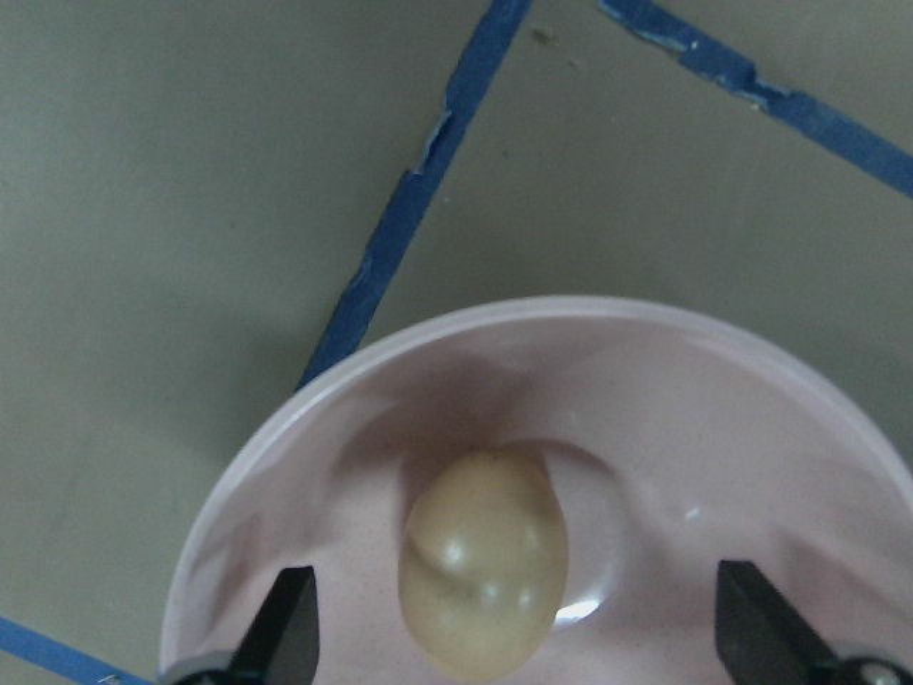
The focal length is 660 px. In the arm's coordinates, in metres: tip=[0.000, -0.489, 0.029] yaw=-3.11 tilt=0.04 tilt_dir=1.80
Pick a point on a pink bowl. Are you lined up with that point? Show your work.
Pink bowl: pixel (695, 448)
Where the gripper would land: (511, 581)
Offset right in the picture ≈ 0.047 m
Offset up in the picture ≈ 0.031 m
Picture right, in the arm's axes = (cos(yaw), sin(yaw)) = (cos(-3.11), sin(-3.11)) = (-1.000, -0.032)
Picture up, in the arm's axes = (-sin(yaw), cos(yaw)) = (0.032, -1.000)
Move = offset right · picture right + offset up · picture up = 0.047 · (-1.000, -0.032) + 0.031 · (0.032, -1.000) = (-0.046, -0.033) m
New position = tip + move = (0.000, -0.489) + (-0.046, -0.033) = (-0.046, -0.522) m
Length of the move = √((-0.046)² + (-0.033)²) = 0.057 m
Lined up (within 0.02 m)? 0.057 ≥ 0.02, so no
